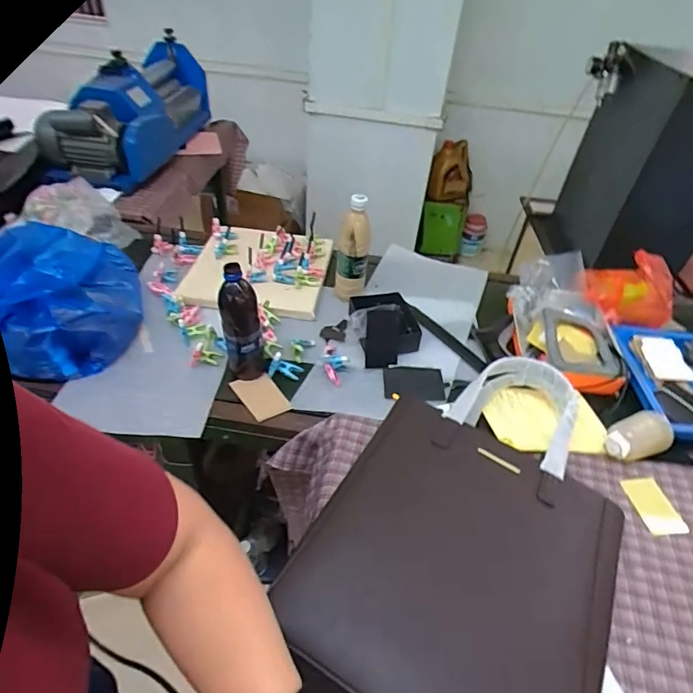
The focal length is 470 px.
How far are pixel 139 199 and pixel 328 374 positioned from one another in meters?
0.81

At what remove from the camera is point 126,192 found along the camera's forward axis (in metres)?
1.27

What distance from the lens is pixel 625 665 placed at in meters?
0.53

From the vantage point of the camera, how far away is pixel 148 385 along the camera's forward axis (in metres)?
0.84

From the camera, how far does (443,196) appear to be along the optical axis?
2.43m

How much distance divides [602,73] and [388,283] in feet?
2.79

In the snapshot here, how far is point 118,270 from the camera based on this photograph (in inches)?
37.95

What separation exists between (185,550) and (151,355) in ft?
2.11

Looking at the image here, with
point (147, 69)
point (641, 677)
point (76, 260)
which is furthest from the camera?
point (147, 69)

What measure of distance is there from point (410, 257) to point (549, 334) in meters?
0.41

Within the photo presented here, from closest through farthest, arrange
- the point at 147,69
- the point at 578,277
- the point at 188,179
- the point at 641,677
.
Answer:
the point at 641,677 < the point at 578,277 < the point at 188,179 < the point at 147,69

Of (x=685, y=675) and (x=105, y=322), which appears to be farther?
(x=105, y=322)

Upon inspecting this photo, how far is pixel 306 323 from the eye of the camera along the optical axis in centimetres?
97.3

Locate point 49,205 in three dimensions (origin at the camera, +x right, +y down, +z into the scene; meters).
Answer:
(-0.712, -0.339, 1.133)

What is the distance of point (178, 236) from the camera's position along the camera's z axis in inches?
45.14

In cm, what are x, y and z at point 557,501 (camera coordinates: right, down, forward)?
(26.8, 19.7, 60.0)

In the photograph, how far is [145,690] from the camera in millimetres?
1082

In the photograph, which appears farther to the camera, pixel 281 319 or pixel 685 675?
pixel 281 319

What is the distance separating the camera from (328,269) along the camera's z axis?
1135 mm

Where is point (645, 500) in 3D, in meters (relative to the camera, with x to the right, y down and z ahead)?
(0.435, 0.225, 0.689)

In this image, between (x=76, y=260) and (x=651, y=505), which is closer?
(x=651, y=505)

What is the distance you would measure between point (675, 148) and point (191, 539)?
1295mm

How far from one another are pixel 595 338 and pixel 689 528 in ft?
1.30
